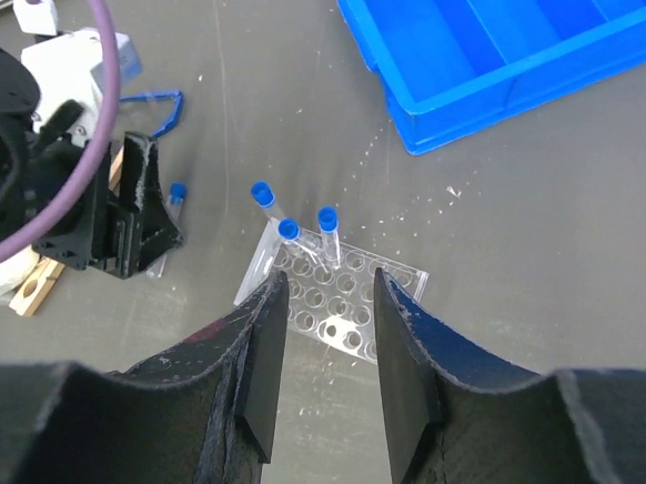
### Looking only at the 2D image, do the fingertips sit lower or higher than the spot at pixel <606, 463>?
Higher.

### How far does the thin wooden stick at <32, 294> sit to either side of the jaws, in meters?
0.272 meters left.

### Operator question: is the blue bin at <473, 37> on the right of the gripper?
Yes.

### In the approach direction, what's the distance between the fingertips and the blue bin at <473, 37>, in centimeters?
~27.2 centimeters.

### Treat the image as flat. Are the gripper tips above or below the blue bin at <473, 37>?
Below.

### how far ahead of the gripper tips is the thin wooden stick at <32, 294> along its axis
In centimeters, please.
~11.7 centimeters.

